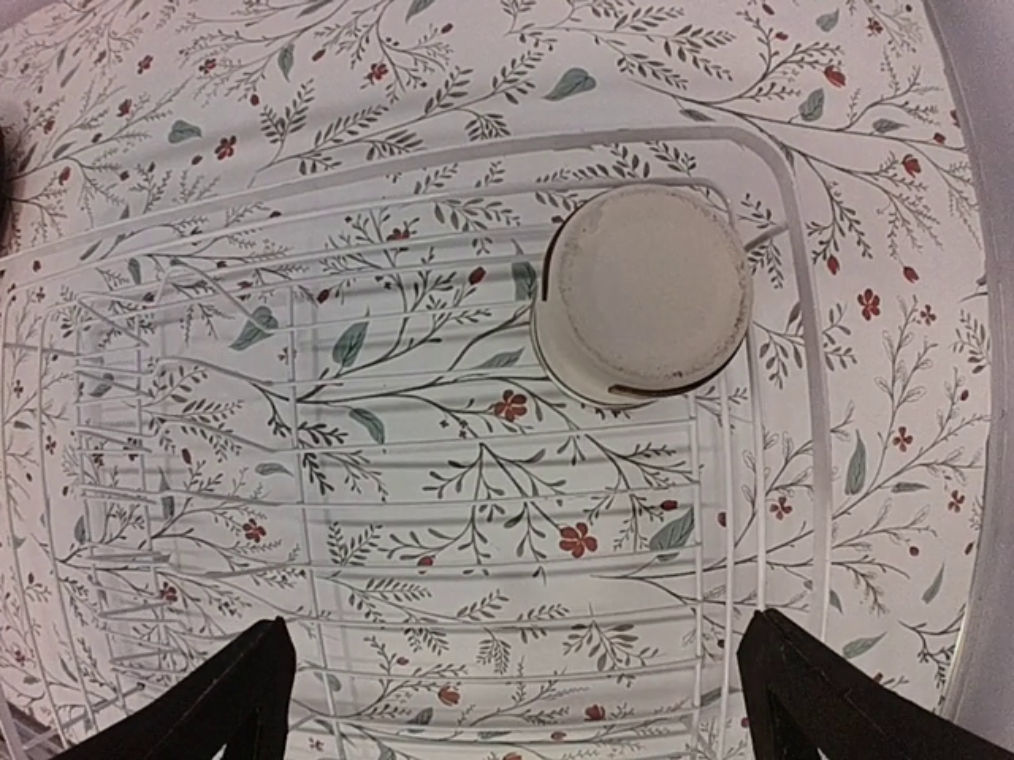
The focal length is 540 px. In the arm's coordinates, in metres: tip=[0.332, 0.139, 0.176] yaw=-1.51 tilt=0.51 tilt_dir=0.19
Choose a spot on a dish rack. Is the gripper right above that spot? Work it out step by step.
Dish rack: pixel (509, 455)
Going straight down, the gripper lands at: (537, 503)
Error right in the image ≈ -0.014 m
Error up in the image ≈ 0.025 m
Image right, in the arm's axes = (cos(yaw), sin(yaw)) = (cos(-1.51), sin(-1.51)) = (0.061, -0.998)
Image up, in the arm's axes = (-sin(yaw), cos(yaw)) = (0.998, 0.061)
Move = error right × image right + error up × image up = -0.014 × (0.061, -0.998) + 0.025 × (0.998, 0.061) = (0.024, 0.015) m
New position = tip + move = (0.332, 0.139) + (0.024, 0.015) = (0.356, 0.154) m
Distance to move = √(0.024² + 0.015²) = 0.028 m
Lined up (within 0.02 m)? 0.028 ≥ 0.02, so no
